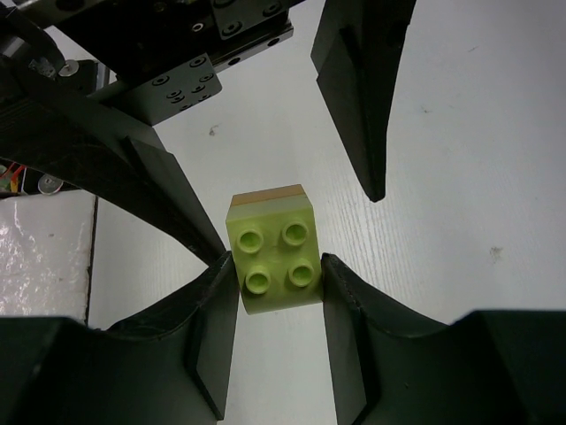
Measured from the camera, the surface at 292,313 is 35.5 cm away.
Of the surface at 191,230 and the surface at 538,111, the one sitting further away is the surface at 538,111.
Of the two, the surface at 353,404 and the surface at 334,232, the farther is the surface at 334,232.
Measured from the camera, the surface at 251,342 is 34.5 cm away.
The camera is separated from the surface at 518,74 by 46.5 cm.
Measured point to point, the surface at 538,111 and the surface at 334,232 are 31.6 cm apart.
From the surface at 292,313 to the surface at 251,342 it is 4.9 cm.
